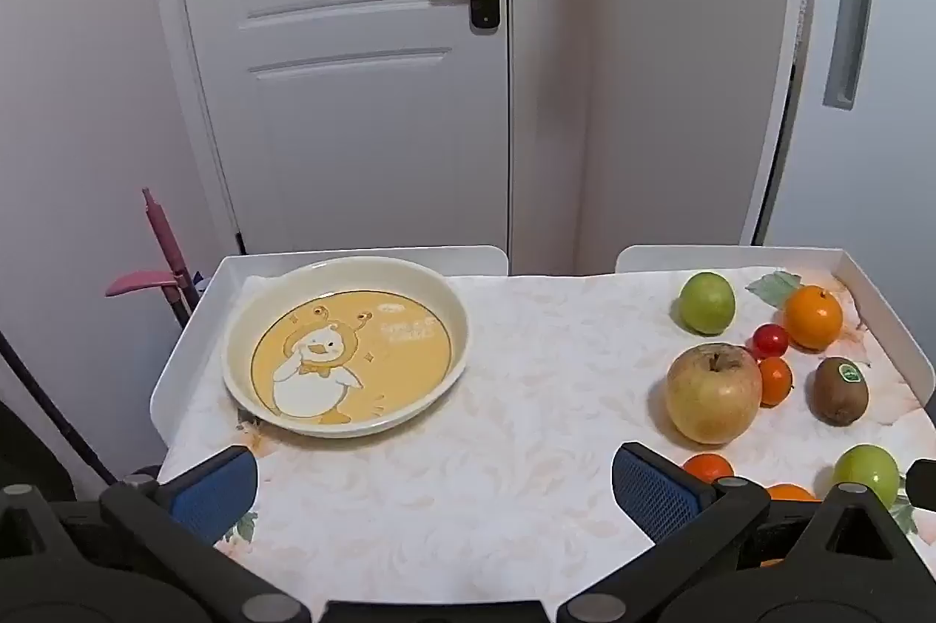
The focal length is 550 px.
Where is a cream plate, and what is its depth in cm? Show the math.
Position in the image: (349, 344)
Edges: (224, 346), (468, 346)
Span in the image = 468 - 224 = 244 px
Physical span ≈ 19.2 cm
Distance from the camera = focal length × physical span / span in the image = 550 × 19.2 / 244 = 43.3 cm
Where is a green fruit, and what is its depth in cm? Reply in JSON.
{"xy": [706, 298], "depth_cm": 42.6}
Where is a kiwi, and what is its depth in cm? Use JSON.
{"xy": [838, 381], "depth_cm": 34.7}
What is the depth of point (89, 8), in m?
0.788
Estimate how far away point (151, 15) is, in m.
1.014
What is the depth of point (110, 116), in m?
0.928
